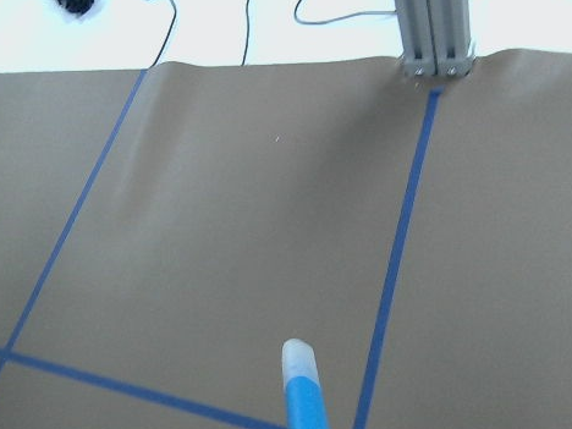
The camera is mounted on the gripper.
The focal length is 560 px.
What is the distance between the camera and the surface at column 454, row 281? About 48.5 cm.
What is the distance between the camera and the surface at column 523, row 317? About 45.0 cm.
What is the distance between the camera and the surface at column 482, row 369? About 44.1 cm.
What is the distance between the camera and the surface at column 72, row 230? About 67.4 cm.
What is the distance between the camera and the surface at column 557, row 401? About 41.2 cm.
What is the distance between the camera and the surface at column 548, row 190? About 49.8 cm.
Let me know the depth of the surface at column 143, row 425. About 51.4 cm.
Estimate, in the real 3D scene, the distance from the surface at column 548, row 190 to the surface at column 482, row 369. About 17.2 cm.
